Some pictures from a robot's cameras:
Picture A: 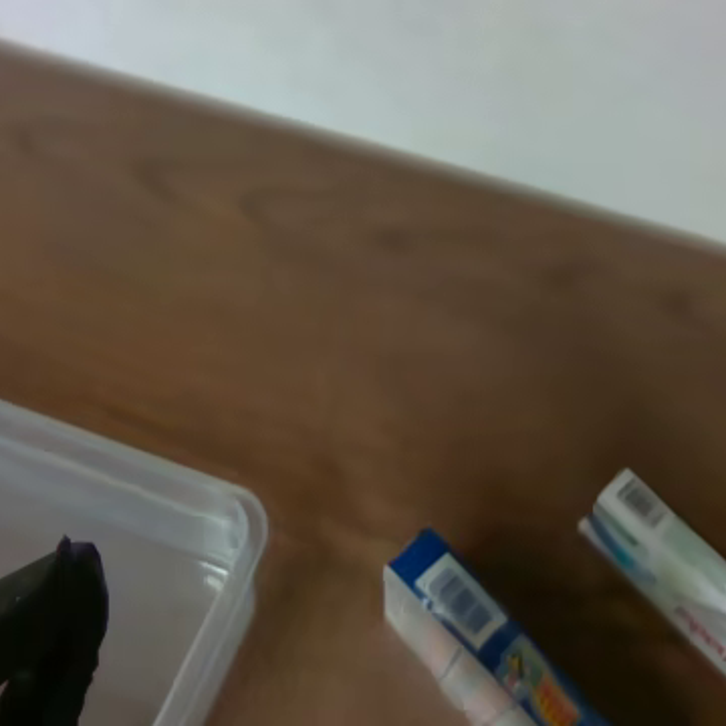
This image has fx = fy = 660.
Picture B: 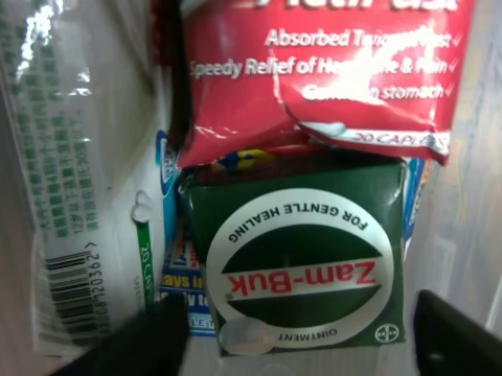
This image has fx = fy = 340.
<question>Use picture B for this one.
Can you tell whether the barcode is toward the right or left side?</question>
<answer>left</answer>
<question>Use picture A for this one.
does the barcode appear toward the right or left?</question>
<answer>right</answer>
